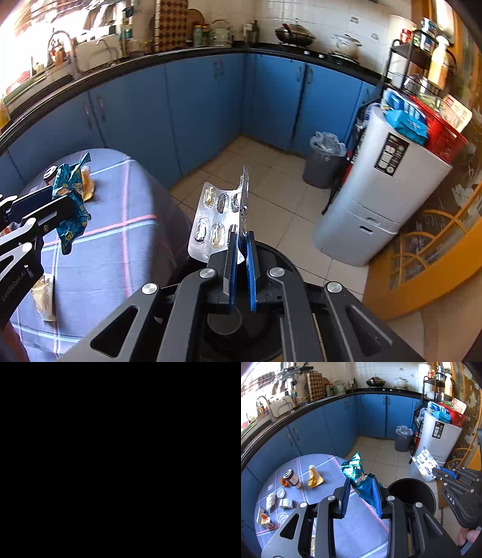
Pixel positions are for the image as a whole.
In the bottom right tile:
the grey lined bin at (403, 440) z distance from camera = 110.2 cm.
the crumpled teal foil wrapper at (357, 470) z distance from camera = 12.0 cm.
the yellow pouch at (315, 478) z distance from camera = 27.8 cm.
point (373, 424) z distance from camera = 136.1 cm.
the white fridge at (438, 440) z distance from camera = 52.2 cm.
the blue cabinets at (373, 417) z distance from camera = 128.0 cm.
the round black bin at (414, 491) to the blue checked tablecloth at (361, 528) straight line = 30.7 cm.
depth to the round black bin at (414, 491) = 36.1 cm.
